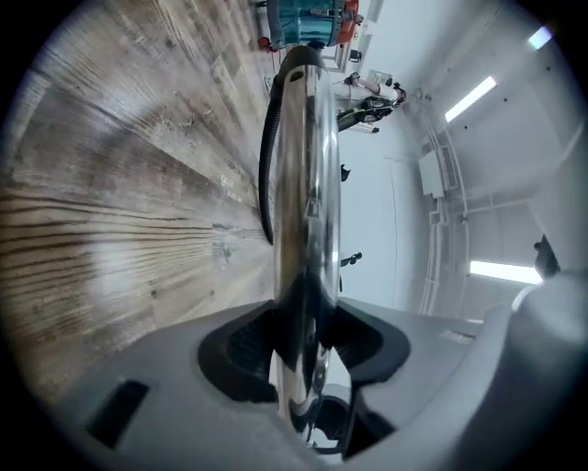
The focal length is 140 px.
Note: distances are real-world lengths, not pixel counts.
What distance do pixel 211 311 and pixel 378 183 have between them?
3166 mm

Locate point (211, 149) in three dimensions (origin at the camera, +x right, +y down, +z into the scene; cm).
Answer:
(-17.7, -17.2, 23.3)

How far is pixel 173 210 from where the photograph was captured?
164 mm

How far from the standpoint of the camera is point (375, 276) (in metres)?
2.489

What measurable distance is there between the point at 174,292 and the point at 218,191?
0.712 ft

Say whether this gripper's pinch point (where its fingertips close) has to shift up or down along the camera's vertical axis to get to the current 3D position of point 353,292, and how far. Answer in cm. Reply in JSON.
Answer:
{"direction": "down", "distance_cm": 107.7}

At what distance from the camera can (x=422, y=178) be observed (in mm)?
2447

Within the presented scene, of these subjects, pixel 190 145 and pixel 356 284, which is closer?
pixel 190 145

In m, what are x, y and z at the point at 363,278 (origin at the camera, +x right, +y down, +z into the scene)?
(1.247, 0.865, 2.491)

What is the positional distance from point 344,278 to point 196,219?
265.6cm

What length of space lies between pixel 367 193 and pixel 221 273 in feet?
9.394

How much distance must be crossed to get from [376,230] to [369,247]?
14.46 inches

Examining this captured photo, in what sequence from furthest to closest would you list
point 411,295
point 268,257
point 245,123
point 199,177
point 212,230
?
point 411,295, point 268,257, point 245,123, point 212,230, point 199,177

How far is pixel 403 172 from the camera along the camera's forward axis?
2541 mm

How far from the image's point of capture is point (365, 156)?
8.441 ft

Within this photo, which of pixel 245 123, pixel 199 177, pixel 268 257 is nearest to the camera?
pixel 199 177

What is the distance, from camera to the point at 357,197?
255.2 centimetres

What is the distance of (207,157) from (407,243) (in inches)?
132.58

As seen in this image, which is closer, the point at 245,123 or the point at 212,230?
the point at 212,230

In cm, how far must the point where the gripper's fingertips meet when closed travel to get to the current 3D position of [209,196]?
26.7

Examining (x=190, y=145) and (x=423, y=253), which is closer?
(x=190, y=145)

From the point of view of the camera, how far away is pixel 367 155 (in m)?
2.573

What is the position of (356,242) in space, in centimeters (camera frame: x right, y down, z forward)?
(108.0, 16.8, 252.1)

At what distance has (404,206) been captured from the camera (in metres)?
2.524

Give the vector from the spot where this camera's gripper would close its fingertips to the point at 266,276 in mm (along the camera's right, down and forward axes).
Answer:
(-178, 177, 612)

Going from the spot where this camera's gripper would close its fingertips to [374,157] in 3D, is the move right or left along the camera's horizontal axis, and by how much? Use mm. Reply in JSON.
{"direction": "right", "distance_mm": 1613}

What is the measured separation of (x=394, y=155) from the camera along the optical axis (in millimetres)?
2556
